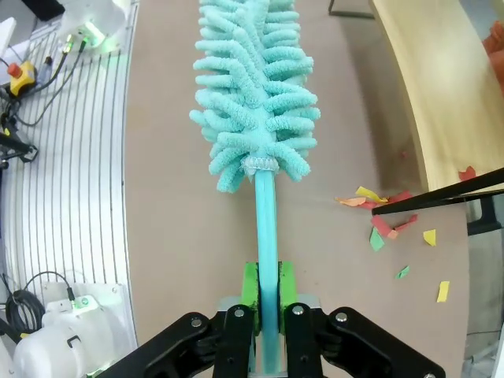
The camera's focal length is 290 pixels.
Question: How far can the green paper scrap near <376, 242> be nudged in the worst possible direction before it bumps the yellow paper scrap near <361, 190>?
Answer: 40 mm

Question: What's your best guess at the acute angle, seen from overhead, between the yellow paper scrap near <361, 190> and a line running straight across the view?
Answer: 25°

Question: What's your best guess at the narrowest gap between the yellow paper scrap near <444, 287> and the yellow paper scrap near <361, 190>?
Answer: 186 mm

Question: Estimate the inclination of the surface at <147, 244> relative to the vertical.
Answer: 90°

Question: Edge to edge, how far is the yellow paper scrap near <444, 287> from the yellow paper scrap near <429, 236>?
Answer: 68 mm

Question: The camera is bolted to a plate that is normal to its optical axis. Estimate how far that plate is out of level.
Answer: 9°

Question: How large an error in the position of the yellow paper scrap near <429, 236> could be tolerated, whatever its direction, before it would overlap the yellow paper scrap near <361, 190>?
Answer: 91 mm

